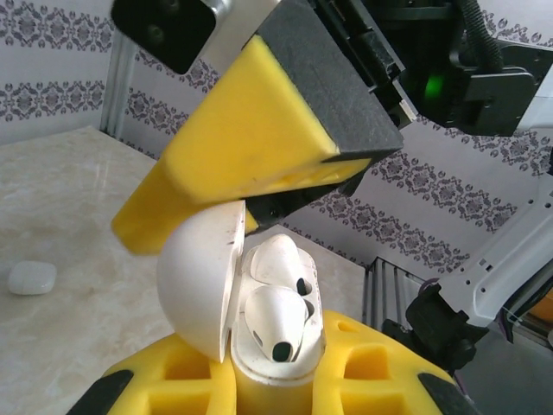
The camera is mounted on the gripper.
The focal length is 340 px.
The z-distance from the camera to the surface at 430,341 is 17 inches.
The distance between the lens and the surface at 502,35 is 22 inches.
As the crow flies, the surface at 113,305 to the surface at 184,326 is 16 inches.
The surface at 12,147 appears at a camera distance of 24 inches.
The surface at 113,305 appears at a camera distance of 16 inches.
A string stretched from the surface at 108,377 to the surface at 12,147 would measure 28 inches.
Between the surface at 502,35 and the surface at 22,131, the distance is 35 inches.
